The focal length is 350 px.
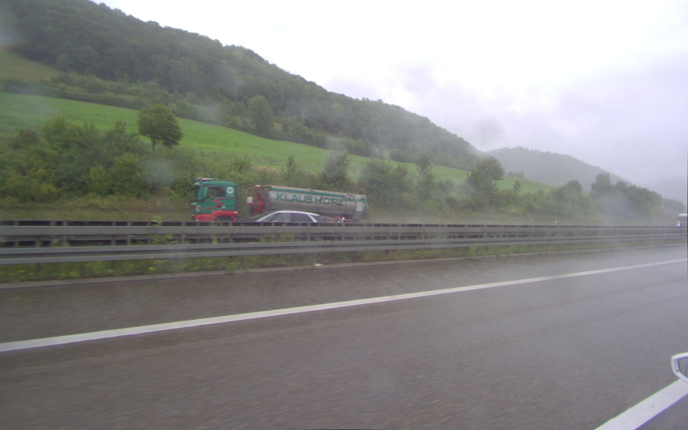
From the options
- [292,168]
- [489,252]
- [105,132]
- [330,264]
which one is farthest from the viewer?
[292,168]

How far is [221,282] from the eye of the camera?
29.5 ft

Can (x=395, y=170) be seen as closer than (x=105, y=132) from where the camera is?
No

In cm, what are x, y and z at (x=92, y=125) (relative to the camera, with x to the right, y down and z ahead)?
(-2122, -736, 2950)

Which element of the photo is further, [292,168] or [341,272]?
[292,168]

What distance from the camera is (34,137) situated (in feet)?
103

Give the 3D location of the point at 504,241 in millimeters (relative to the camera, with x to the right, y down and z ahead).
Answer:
(6799, 1004, 15204)

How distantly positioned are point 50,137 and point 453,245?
32566 mm

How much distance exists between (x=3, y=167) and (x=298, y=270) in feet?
91.9

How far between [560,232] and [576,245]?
97 cm

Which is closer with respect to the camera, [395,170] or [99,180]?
[99,180]

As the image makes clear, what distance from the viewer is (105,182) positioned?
28163 millimetres

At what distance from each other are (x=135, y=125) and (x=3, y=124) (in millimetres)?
43593

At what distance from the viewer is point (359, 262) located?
11202 millimetres

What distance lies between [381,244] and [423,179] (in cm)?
4120

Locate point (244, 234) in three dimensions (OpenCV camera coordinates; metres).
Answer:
(-3.27, 0.51, 11.26)

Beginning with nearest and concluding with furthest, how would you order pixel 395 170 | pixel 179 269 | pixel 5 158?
1. pixel 179 269
2. pixel 5 158
3. pixel 395 170

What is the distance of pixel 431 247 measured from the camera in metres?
13.2

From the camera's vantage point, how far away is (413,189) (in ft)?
154

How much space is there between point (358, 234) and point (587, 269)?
293 inches

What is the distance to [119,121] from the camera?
31859 mm

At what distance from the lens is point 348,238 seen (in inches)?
435

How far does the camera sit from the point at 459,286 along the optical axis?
7794 mm
